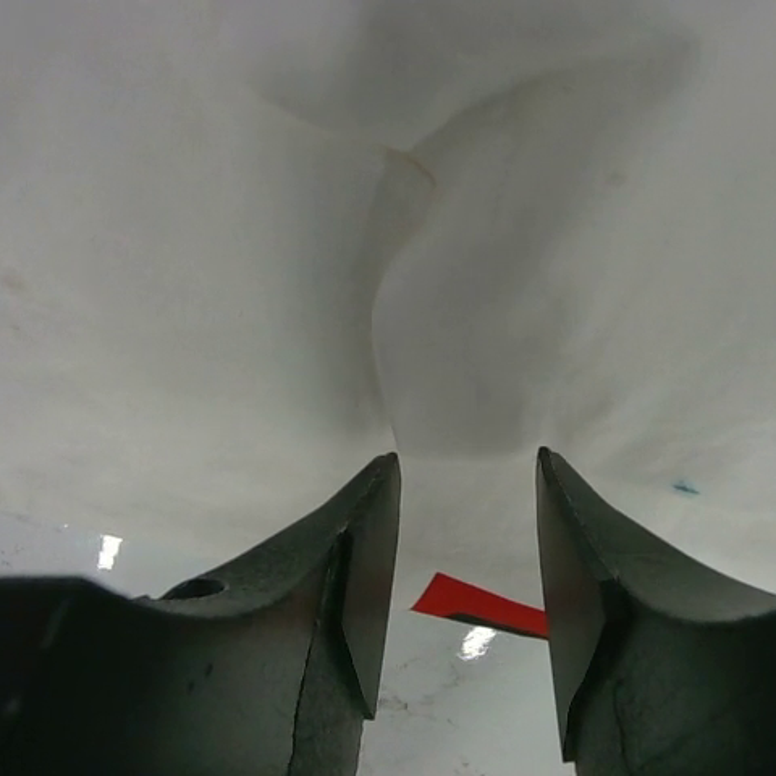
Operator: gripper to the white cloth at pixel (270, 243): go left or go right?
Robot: left
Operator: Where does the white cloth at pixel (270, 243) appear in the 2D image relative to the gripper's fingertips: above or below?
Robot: above
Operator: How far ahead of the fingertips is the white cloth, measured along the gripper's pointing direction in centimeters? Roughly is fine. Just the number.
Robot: 3
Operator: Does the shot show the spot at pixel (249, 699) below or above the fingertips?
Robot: below
